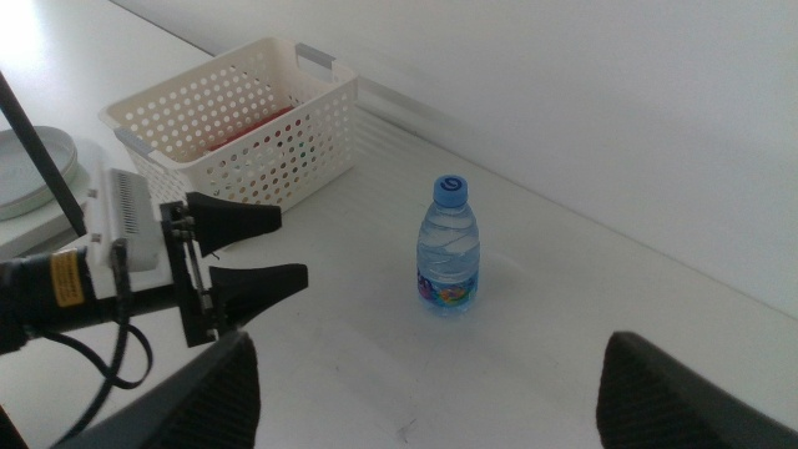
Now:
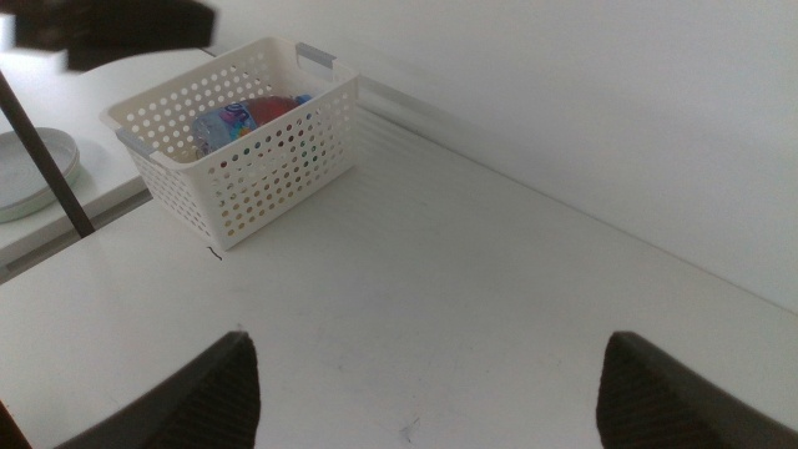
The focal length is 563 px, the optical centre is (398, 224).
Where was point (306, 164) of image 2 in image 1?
[304, 164]
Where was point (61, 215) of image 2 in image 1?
[59, 213]
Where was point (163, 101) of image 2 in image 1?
[163, 100]
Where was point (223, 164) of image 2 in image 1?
[222, 163]
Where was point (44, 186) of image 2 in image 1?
[42, 184]
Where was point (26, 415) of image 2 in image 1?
[22, 414]
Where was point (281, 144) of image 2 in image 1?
[280, 144]
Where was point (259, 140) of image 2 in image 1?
[258, 140]
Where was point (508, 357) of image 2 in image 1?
[505, 358]
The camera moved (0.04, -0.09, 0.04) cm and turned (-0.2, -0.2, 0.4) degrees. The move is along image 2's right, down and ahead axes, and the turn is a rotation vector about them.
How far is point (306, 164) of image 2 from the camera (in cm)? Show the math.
In image 1: (304, 164)
Lens distortion: small
With the camera's turn undone = (304, 164) rotated by (0.2, 0.2, -0.4) degrees = (306, 163)
Disparity in y = 163 - 164 = -1 px, too small to triangulate
Estimated depth ~ 70.8 cm
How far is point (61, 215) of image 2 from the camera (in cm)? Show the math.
In image 1: (59, 213)
Lens distortion: small
With the camera's turn undone = (59, 213) rotated by (0.2, 0.2, -0.4) degrees = (62, 213)
Disparity in y = 213 - 215 = -2 px, too small to triangulate
Estimated depth ~ 72.9 cm
